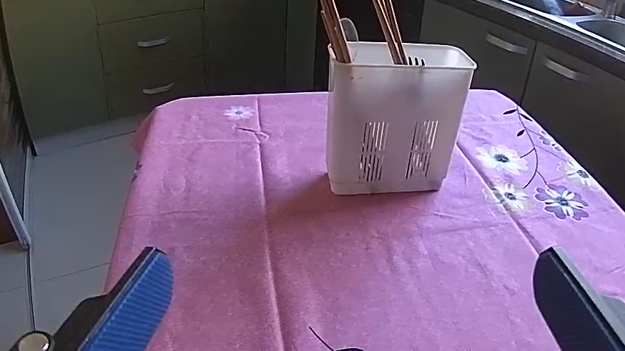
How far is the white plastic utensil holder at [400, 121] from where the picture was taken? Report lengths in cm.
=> 44.4 centimeters
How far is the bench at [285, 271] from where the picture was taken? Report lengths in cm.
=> 38.5 centimeters
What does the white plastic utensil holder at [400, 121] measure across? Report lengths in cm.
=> 13.9 centimeters
